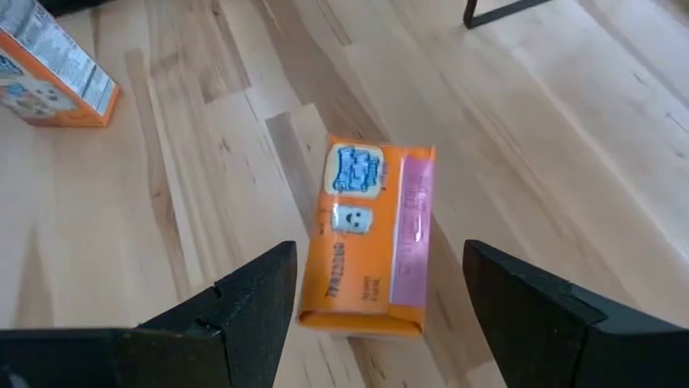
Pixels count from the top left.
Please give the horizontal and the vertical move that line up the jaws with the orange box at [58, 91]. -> left: 23.1 centimetres, up: 3.8 centimetres
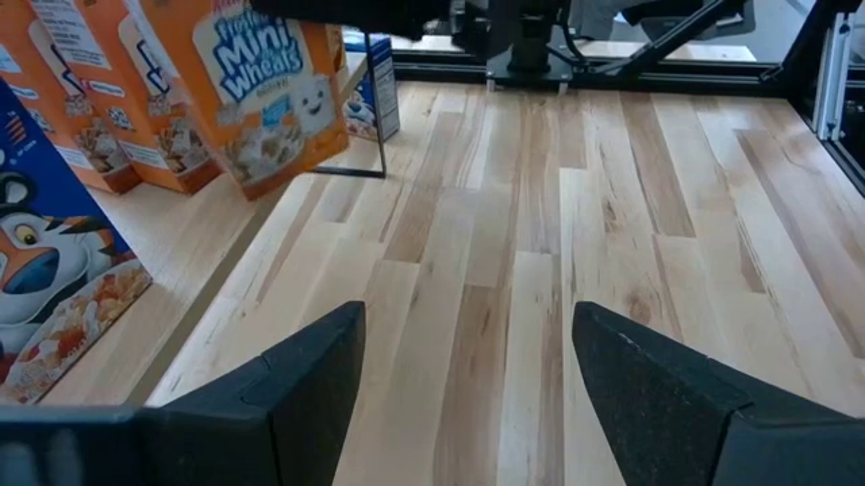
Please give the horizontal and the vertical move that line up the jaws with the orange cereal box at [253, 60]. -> left: 9.8 centimetres, up: 6.9 centimetres
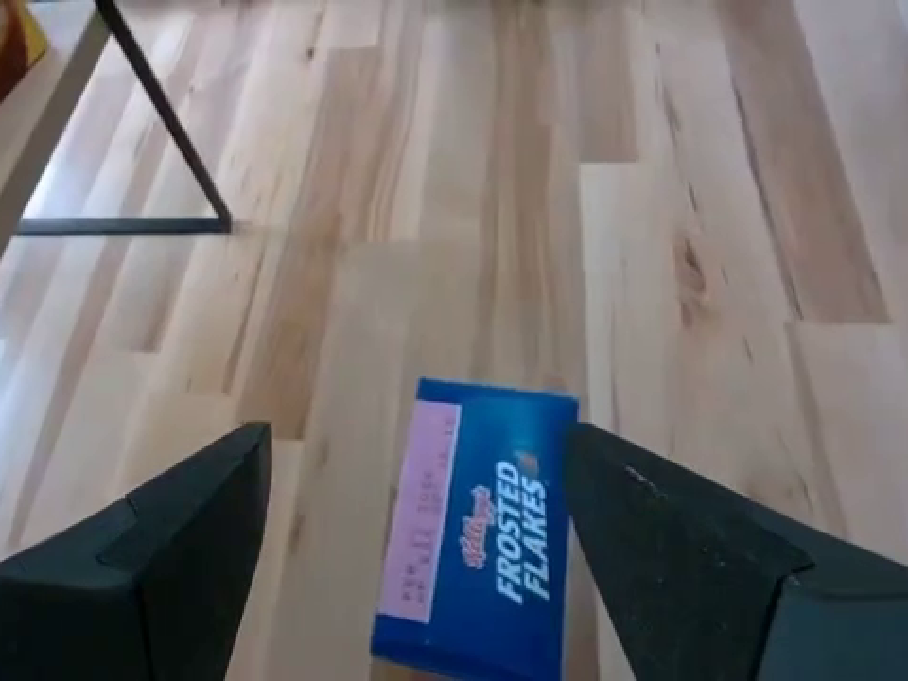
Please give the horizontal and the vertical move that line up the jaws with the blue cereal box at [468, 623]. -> right: 1.2 centimetres, down: 5.1 centimetres
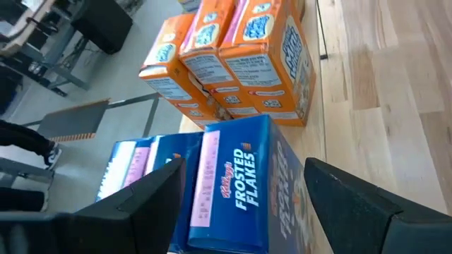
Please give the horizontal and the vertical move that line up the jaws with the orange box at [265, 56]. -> right: 1.6 centimetres, up: 4.8 centimetres
